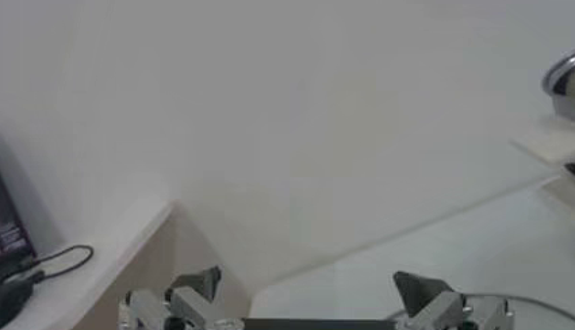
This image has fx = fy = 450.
Operator: Pixel (284,240) closer than 500mm to the lens?
A: Yes B: No
Robot: B
Operator: Would you say pixel (370,115) lies more than 300mm from where the camera is?
A: Yes B: No
Robot: A
Operator: Distance of pixel (92,25) from the lens?
A: 321mm B: 687mm C: 150mm
Robot: B
Operator: From the viewpoint of this shot, is pixel (290,144) under 1000mm away?
A: No B: Yes
Robot: B
Operator: How far does the camera sit from pixel (191,185)?
A: 1323mm B: 232mm C: 415mm D: 741mm
Robot: D
Operator: Check whether the distance from the camera to pixel (119,69) exceeds 300mm.
A: No B: Yes
Robot: B
